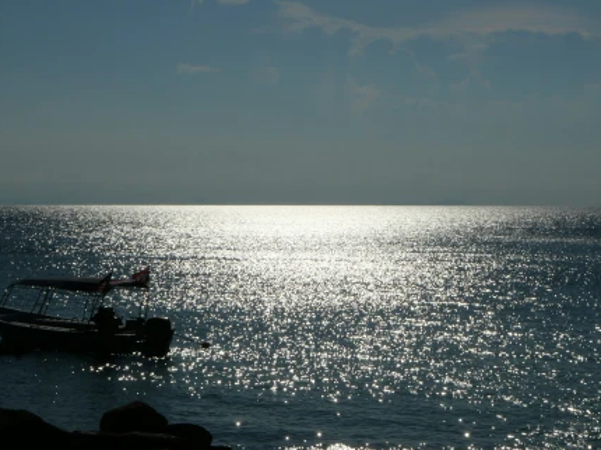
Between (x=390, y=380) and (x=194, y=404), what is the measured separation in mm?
8923

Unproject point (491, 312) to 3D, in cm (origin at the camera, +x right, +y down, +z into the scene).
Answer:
(1409, 647, 6651)

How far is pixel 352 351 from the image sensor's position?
48.1m

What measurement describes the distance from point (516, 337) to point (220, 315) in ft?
76.5

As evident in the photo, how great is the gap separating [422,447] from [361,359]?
17786 mm

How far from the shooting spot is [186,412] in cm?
3394

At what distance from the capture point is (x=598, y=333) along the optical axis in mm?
54203

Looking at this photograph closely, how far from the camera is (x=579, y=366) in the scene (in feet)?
139

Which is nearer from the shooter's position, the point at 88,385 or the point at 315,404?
the point at 315,404

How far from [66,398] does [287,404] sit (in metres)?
9.76

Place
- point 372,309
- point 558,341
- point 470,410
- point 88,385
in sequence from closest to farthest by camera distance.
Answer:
point 470,410 → point 88,385 → point 558,341 → point 372,309

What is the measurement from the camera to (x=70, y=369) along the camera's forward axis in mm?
44619

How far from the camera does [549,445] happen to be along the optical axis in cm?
2771

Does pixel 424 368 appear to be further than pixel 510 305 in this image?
No

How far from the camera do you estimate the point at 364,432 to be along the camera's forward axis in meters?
29.7

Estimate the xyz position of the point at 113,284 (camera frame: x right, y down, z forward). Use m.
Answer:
(-9.59, 3.07, 46.47)

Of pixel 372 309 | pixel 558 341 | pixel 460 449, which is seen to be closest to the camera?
pixel 460 449

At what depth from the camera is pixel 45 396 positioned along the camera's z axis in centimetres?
3808

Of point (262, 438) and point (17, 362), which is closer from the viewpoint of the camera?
point (262, 438)

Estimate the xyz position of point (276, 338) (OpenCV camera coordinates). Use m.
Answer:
(-1.46, 6.84, 54.05)

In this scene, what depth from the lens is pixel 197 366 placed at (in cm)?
4501

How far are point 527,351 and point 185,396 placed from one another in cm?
1980

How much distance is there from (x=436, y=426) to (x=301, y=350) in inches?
754
